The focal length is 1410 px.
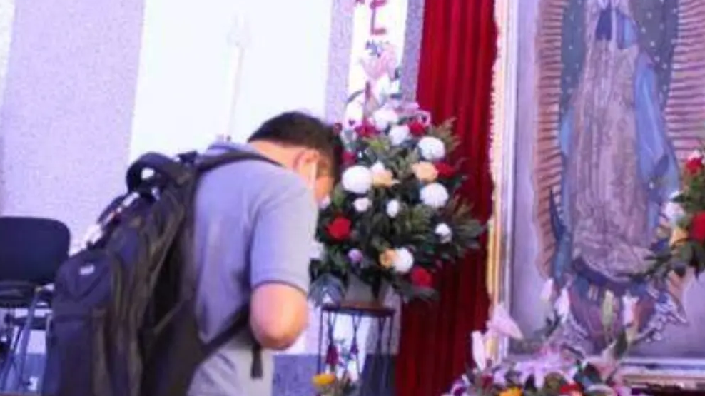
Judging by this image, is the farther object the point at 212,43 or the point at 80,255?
the point at 212,43

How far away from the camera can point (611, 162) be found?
16.0ft

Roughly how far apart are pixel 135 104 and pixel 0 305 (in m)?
1.54

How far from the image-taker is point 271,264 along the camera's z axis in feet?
7.07

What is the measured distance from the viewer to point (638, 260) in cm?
470

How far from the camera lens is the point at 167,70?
7257 millimetres

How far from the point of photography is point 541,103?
5180 millimetres

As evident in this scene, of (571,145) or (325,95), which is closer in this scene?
(571,145)

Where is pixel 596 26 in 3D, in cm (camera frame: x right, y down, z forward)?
(87, -61, 503)

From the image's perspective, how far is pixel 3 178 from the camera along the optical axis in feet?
26.6

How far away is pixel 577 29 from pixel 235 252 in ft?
10.3

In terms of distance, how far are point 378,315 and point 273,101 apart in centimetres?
174

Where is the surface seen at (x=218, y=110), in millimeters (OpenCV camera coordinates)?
(-650, -423, 6870)

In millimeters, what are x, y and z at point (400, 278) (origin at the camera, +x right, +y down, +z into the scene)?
(171, 287, 5024)

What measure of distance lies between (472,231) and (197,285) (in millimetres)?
2967

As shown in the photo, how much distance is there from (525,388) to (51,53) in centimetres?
465

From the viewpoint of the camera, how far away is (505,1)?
5.40m

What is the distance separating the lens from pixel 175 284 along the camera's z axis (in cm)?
220

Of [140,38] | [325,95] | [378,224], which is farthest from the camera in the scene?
[140,38]

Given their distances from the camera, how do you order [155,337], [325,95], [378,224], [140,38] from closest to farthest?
[155,337] < [378,224] < [325,95] < [140,38]

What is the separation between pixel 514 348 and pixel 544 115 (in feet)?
2.81

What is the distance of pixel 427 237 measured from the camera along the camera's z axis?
499 cm

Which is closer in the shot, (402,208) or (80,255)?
(80,255)
